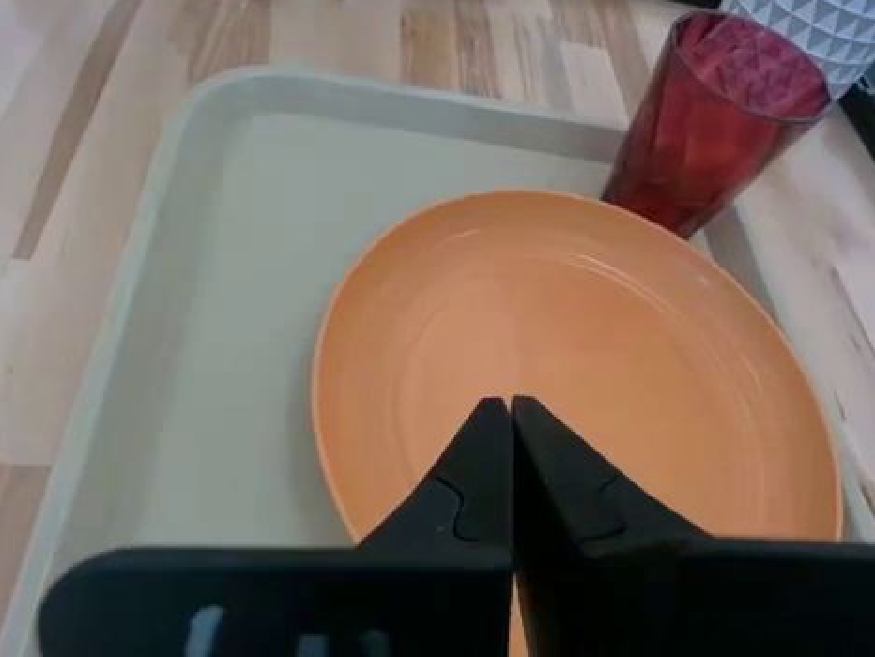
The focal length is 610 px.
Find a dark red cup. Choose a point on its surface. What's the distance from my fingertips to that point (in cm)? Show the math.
Where the fingertips would meet: at (496, 428), depth ≈ 10.9 cm
Dark red cup: at (740, 128), depth ≈ 30.1 cm
Ahead = object depth − fingertip depth = 30.1 − 10.9 = 19.2 cm
Right of the fingertips ≈ 14.0 cm
Down from the fingertips ≈ -11.6 cm
Straight-line distance = √(ahead² + right² + down²) = √(19.2² + 14.0² + (-11.6)²) = 26.4 cm
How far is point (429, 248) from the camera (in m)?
0.315
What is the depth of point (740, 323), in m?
0.319
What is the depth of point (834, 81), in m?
0.486
